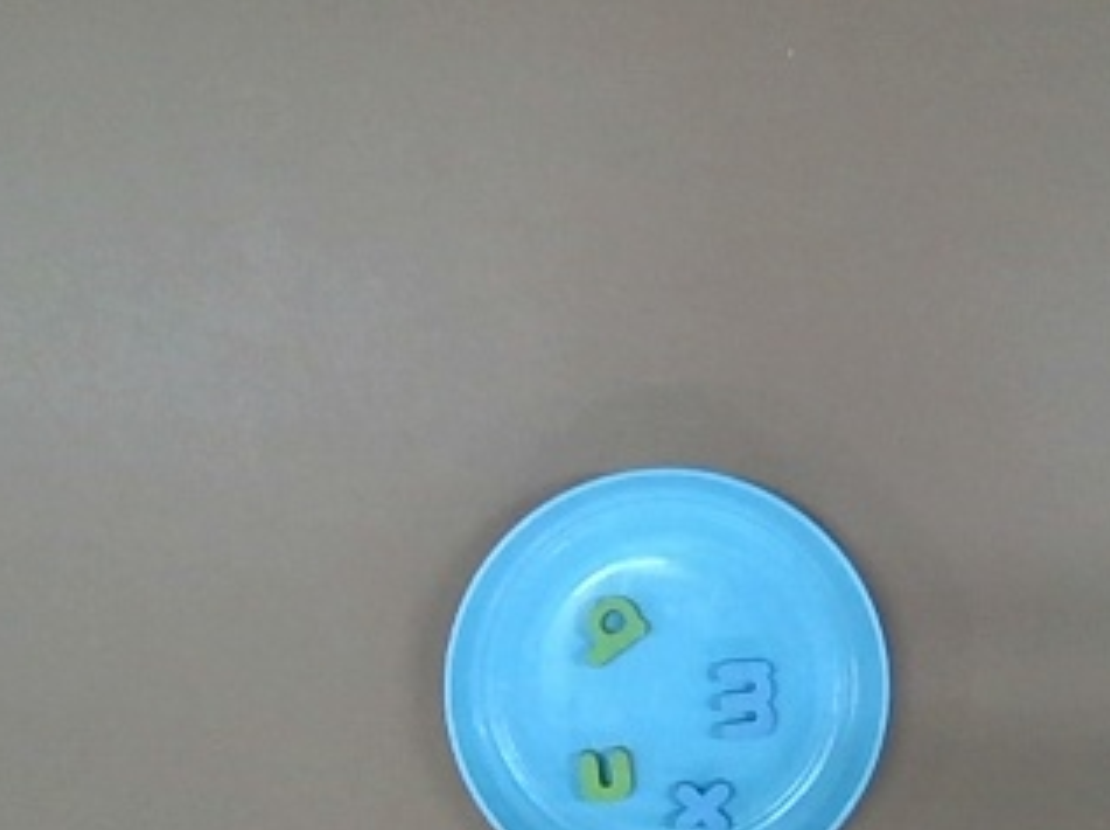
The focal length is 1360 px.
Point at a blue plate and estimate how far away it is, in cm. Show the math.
Pixel: (667, 667)
Edge pixels: (446, 688), (887, 688)
Apparent size = 887 - 446 = 441 px
True size ≈ 19.9 cm
Depth = focal length · true size / apparent size = 1360 · 19.9 / 441 = 61.4 cm
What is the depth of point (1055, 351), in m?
0.630
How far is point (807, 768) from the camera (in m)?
0.629
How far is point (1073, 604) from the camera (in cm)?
63.5
